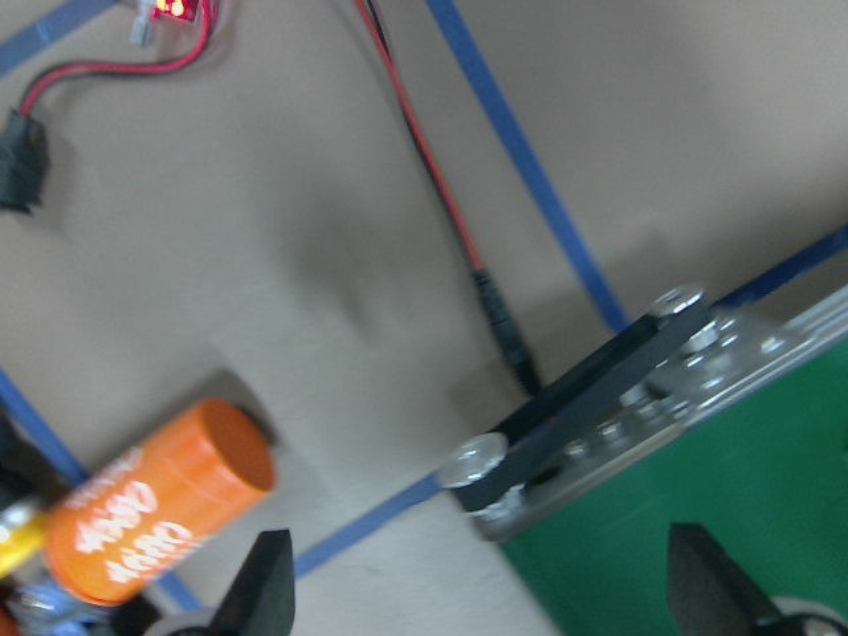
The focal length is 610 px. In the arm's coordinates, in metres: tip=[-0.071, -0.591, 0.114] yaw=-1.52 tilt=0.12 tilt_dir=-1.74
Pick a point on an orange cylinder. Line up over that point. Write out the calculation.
Orange cylinder: at (180, 484)
Going straight down, the gripper lands at: (427, 413)
Error right in the image: about -0.097 m
Error up in the image: about -0.012 m
Image right, in the arm's axes = (cos(yaw), sin(yaw)) = (cos(-1.52), sin(-1.52)) = (0.051, -0.999)
Image up, in the arm's axes = (-sin(yaw), cos(yaw)) = (0.999, 0.051)
Move = error right * image right + error up * image up = -0.097 * (0.051, -0.999) + (-0.012) * (0.999, 0.051) = (-0.017, 0.096) m
Target = tip + move = (-0.071, -0.591) + (-0.017, 0.096) = (-0.088, -0.495) m
Length of the move = sqrt((-0.017)^2 + 0.096^2) = 0.097 m
Already lined up (within 0.02 m)? 0.097 >= 0.02, so no
